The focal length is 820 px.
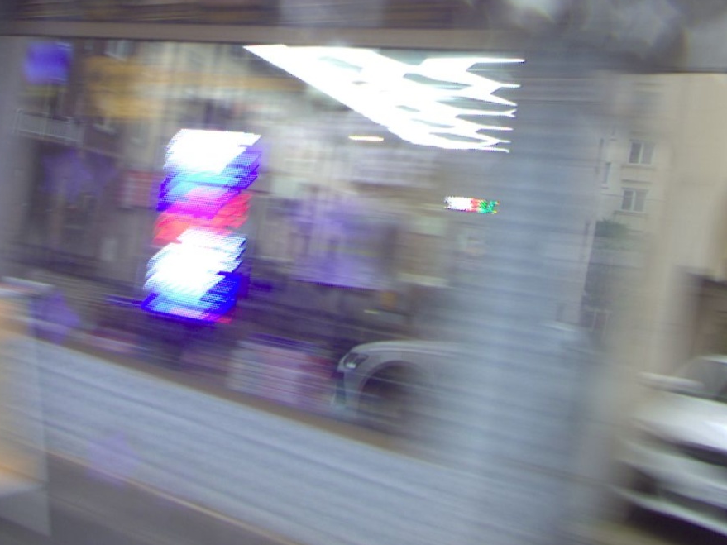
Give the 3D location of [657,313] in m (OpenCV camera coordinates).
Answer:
(2.59, 0.34, 7.82)

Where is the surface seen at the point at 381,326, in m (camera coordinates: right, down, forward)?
(0.09, 0.31, 5.05)

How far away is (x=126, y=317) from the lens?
187 inches

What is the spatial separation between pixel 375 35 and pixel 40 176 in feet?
14.1

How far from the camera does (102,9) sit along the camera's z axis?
491 centimetres

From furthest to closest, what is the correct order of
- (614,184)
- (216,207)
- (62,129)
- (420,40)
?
(62,129) → (216,207) → (420,40) → (614,184)

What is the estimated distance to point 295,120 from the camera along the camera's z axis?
9148 mm

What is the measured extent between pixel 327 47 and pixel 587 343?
6.15 ft

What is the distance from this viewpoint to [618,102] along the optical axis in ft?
12.3

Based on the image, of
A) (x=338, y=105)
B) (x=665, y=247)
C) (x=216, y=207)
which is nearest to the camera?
(x=216, y=207)

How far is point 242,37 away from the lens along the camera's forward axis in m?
4.46

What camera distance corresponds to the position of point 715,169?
10961 millimetres

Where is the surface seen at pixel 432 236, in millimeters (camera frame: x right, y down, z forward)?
(964, -498, 12154)

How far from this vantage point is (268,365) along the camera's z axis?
14.1ft

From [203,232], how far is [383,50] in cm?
139

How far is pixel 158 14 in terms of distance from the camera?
4.74 metres

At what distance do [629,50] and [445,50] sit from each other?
81 cm

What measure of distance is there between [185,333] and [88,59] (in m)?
3.57

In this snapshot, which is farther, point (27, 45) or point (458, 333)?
point (27, 45)

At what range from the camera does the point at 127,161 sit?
22.3 ft

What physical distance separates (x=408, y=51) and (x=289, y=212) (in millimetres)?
5041

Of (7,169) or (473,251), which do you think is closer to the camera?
(473,251)

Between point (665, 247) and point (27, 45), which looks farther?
point (665, 247)
